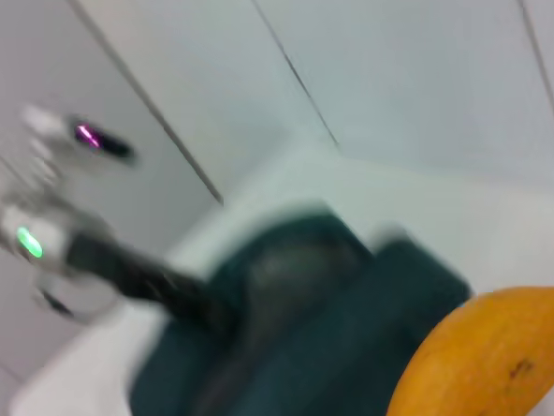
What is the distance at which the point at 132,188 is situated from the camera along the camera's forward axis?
1.58m

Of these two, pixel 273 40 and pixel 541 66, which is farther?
pixel 273 40

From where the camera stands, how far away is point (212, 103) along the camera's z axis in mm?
1054

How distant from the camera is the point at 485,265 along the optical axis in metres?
0.58

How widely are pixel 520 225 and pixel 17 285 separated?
4.487 feet

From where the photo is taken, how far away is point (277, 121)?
89.9cm

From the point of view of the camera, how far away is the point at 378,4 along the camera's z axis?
21.22 inches

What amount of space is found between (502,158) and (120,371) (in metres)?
0.56

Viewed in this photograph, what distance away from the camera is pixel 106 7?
1.13 meters

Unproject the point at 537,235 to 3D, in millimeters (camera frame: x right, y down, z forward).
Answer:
(262, 28, 569)

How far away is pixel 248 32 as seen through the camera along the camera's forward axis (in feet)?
2.48

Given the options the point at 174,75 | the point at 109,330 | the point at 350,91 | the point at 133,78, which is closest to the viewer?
the point at 350,91

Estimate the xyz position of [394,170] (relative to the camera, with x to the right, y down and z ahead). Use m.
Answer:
(0.158, -0.051, 0.760)

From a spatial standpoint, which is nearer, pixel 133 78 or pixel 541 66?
pixel 541 66

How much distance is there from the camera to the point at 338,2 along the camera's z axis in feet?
1.90

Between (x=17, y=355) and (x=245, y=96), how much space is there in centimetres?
114.2

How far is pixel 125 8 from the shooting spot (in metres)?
1.05

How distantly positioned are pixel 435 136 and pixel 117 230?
117.0 centimetres

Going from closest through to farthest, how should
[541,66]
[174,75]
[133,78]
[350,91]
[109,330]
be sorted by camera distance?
[541,66] < [350,91] < [109,330] < [174,75] < [133,78]

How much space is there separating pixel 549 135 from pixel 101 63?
1.18 metres

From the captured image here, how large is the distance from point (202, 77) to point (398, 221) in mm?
475

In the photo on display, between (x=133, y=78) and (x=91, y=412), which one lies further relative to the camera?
(x=133, y=78)

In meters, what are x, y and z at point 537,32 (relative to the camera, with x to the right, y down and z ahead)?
(0.203, -0.137, 0.440)
